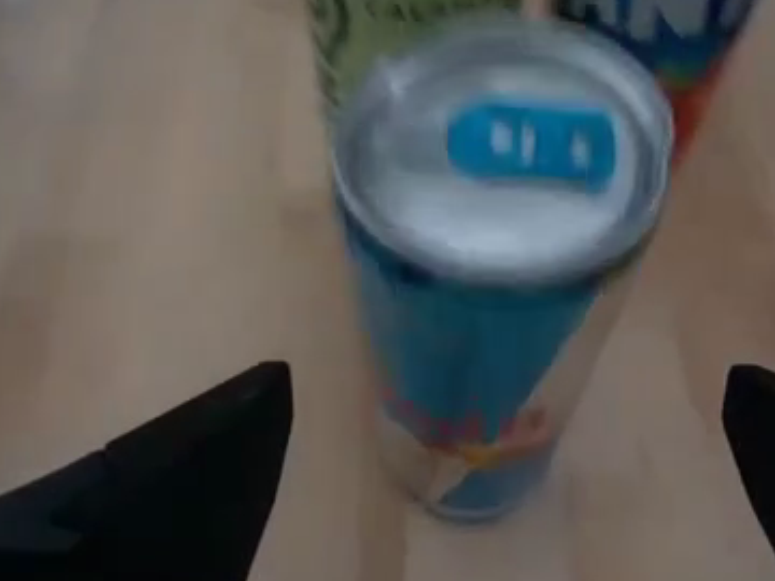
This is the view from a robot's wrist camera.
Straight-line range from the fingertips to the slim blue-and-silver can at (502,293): 0.02 m.
